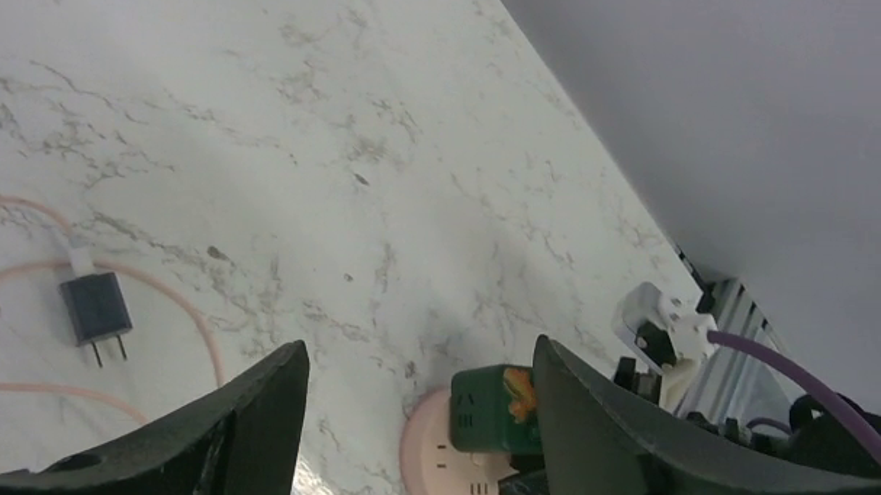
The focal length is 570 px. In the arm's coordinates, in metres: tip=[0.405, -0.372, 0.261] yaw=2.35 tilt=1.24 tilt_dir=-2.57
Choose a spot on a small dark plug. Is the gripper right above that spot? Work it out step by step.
Small dark plug: pixel (92, 298)
Where the gripper would land: (216, 410)
Gap right in the picture ≈ -0.077 m
Gap up in the picture ≈ 0.054 m
Picture right, in the arm's axes = (cos(yaw), sin(yaw)) = (cos(2.35), sin(2.35)) = (-0.703, 0.711)
Picture up, in the arm's axes = (-sin(yaw), cos(yaw)) = (-0.711, -0.703)
Move = gap right * picture right + gap up * picture up = -0.077 * (-0.703, 0.711) + 0.054 * (-0.711, -0.703) = (0.016, -0.093) m
New position = tip + move = (0.405, -0.372) + (0.016, -0.093) = (0.421, -0.465) m
Distance to move = sqrt(0.016^2 + (-0.093)^2) = 0.094 m
Lined up (within 0.02 m)? 0.094 >= 0.02, so no
